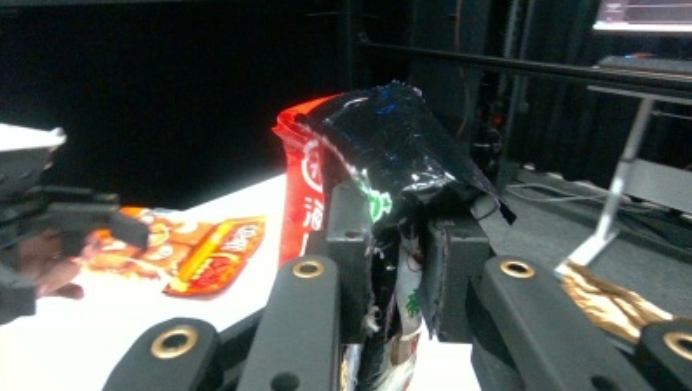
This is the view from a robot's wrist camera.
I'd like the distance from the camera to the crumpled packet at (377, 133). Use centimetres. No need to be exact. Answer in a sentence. The distance between the lens and the crumpled packet at (377, 133) is 10 cm.
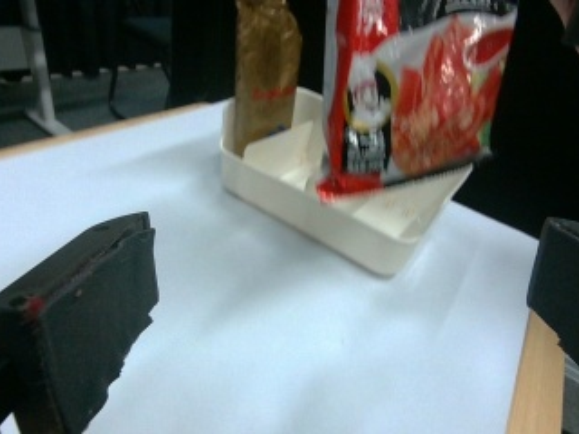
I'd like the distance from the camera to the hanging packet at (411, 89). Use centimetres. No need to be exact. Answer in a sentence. The distance between the lens and the hanging packet at (411, 89) is 22 cm.
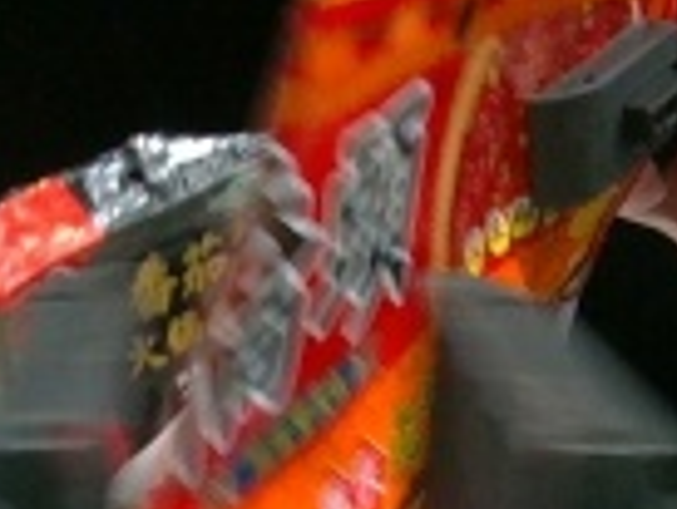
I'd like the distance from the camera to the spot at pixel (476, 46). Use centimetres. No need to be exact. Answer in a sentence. The distance between the lens and the spot at pixel (476, 46) is 16 cm.
